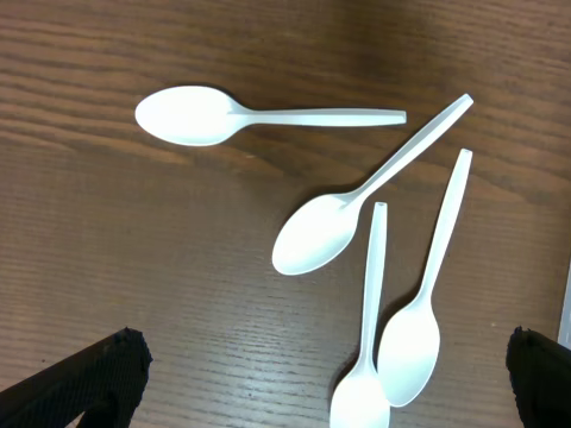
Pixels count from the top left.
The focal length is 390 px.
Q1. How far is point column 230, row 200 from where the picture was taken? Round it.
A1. 10 inches

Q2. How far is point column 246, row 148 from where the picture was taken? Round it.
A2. 10 inches

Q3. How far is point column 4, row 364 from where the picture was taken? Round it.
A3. 10 inches

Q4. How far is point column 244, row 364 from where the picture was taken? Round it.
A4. 10 inches

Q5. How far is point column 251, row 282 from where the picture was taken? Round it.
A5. 10 inches

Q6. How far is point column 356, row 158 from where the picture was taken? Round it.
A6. 10 inches

